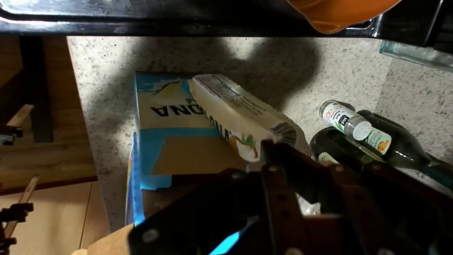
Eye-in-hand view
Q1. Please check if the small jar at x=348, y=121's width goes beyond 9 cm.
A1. No

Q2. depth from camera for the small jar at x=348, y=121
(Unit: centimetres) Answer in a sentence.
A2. In this image, the depth of the small jar at x=348, y=121 is roughly 48.8 cm.

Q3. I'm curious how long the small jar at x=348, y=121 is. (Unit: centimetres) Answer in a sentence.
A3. End to end, the small jar at x=348, y=121 spans about 10.8 cm.

